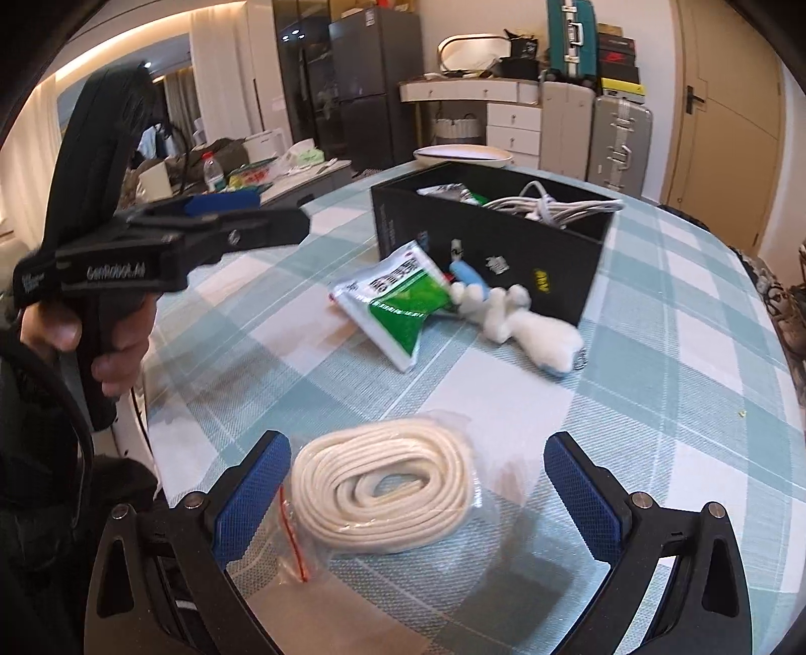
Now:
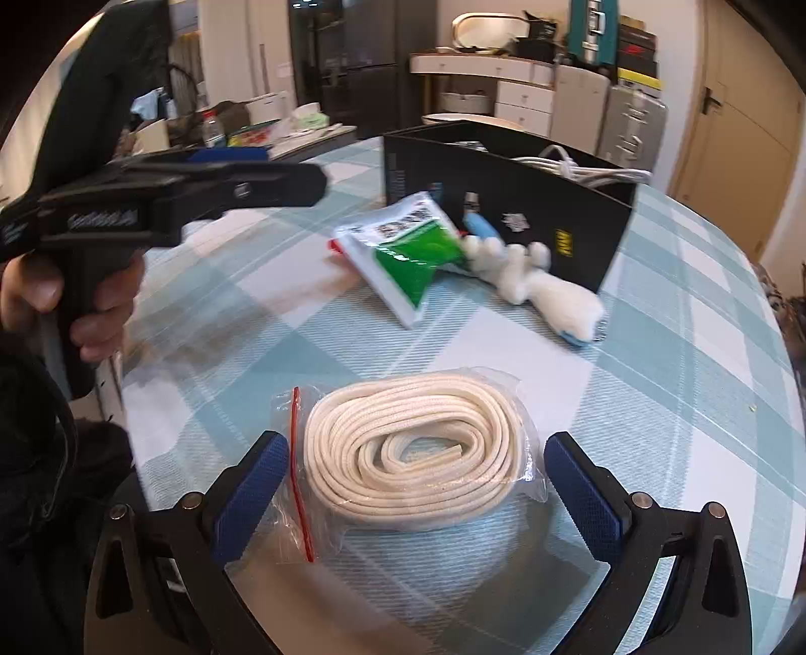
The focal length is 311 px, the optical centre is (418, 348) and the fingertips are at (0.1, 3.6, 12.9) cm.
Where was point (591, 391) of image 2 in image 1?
[571, 418]
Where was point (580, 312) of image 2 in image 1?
[558, 345]
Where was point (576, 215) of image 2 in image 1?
[550, 255]
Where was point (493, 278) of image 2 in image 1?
[480, 319]
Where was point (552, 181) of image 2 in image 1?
[527, 225]
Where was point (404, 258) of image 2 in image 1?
[395, 310]
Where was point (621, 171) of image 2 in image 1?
[595, 202]
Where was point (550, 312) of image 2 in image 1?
[532, 347]
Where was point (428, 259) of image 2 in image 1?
[417, 309]
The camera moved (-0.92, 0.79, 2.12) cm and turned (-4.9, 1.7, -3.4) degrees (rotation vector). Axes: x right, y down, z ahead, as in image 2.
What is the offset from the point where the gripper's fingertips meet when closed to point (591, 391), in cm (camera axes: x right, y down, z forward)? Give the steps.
Match in image 1: (571, 418)
Lens distortion: too large to triangulate
Depth ~ 13.9 cm
Right of the camera ~ 8.8 cm
Down from the camera ~ 2.2 cm
From the fingertips = (right, down, depth) - fingertips = (8.8, 2.2, 13.9) - (0.1, 3.6, 12.9) = (8.7, -1.4, 1.0) cm
Is that point where the fingertips would close? no
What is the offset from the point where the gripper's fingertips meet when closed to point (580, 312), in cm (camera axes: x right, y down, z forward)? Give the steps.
Match in image 1: (558, 345)
Lens distortion: too large to triangulate
Depth ~ 14.8 cm
Right of the camera ~ 8.6 cm
Down from the camera ~ -2.0 cm
From the fingertips = (right, down, depth) - fingertips = (8.6, -2.0, 14.8) - (0.1, 3.6, 12.9) = (8.5, -5.6, 1.9) cm
Is that point where the fingertips would close? no
